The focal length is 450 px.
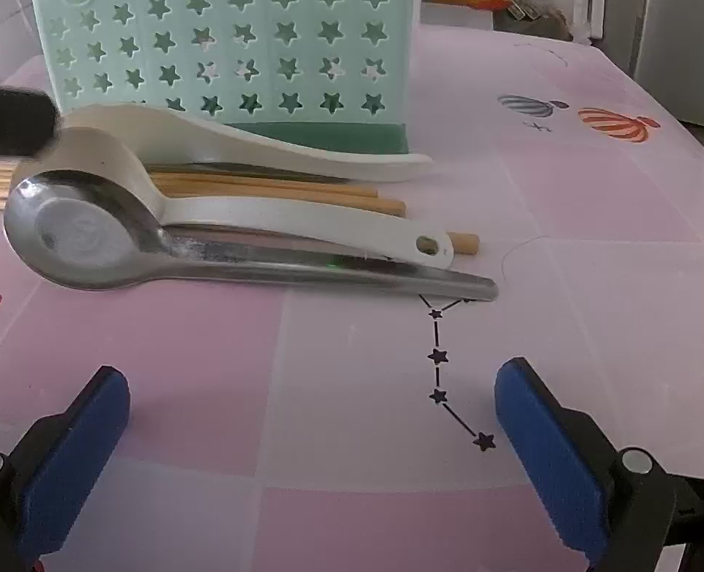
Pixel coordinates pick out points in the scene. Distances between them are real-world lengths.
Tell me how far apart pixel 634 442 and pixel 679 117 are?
213.7cm

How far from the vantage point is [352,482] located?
101 mm

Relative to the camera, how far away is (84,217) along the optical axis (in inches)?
5.14

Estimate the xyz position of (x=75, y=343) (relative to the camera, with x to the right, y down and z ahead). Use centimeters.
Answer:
(-8.9, 2.1, 12.6)

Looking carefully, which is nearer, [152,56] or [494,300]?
[494,300]

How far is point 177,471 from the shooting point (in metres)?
0.10

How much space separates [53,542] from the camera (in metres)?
0.06

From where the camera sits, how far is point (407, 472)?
104 mm

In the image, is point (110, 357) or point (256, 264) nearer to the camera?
point (110, 357)

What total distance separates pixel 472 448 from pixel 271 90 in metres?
0.16

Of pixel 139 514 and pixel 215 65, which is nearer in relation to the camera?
pixel 139 514

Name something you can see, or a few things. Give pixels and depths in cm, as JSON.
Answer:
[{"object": "mint green star-holed utensil holder", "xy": [234, 19], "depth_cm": 15.9}, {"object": "white ladle", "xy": [242, 206], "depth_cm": 14.6}, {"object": "metal ladle", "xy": [110, 239], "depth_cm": 13.7}, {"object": "white rice paddle", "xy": [256, 143], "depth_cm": 17.3}, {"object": "pink table", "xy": [571, 202], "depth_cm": 19.4}]

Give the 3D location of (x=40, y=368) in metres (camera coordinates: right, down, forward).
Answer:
(-0.098, 0.029, 0.117)

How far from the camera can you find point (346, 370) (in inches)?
4.96

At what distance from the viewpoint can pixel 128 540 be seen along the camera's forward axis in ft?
0.28

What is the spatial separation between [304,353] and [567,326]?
8.6cm

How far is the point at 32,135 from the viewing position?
8.6 centimetres

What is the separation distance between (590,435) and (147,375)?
0.12m
